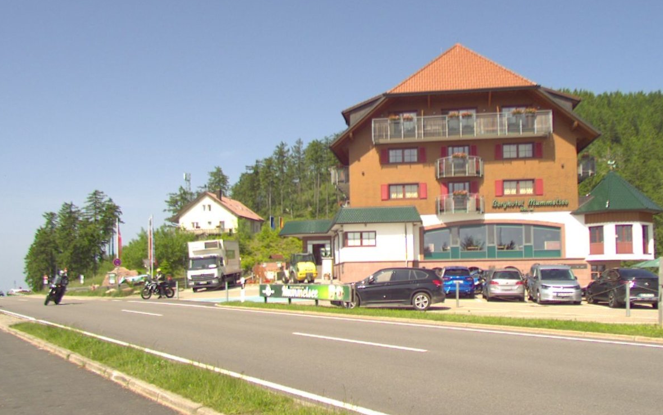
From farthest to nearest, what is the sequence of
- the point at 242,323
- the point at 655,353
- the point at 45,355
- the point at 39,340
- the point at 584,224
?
the point at 584,224
the point at 242,323
the point at 39,340
the point at 45,355
the point at 655,353

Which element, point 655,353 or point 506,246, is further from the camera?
point 506,246

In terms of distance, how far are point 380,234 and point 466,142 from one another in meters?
10.1

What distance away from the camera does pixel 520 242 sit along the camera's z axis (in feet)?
167

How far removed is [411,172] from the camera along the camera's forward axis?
46.1 metres

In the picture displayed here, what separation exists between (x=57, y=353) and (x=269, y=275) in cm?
4205

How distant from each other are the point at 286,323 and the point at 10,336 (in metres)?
6.66

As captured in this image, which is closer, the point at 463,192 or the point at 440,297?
the point at 440,297

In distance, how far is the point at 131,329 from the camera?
14550mm

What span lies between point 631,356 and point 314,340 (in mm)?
5647

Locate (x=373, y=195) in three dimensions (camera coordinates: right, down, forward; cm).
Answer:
(356, -90, 4639)

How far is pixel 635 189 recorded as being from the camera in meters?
43.4

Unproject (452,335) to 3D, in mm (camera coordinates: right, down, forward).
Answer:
(2610, 2647, 11762)

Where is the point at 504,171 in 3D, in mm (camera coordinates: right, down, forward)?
(13861, -2795, 44849)

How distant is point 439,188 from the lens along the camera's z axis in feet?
149

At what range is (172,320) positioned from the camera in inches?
678

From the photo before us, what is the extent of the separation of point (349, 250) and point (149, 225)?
54.9 ft

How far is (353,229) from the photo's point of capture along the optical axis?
148 ft

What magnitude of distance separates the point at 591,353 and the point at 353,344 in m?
4.09

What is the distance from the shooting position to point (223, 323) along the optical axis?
15893 millimetres

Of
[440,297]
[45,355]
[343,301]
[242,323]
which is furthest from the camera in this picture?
[440,297]

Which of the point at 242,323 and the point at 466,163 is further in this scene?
the point at 466,163

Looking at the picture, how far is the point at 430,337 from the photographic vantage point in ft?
37.3
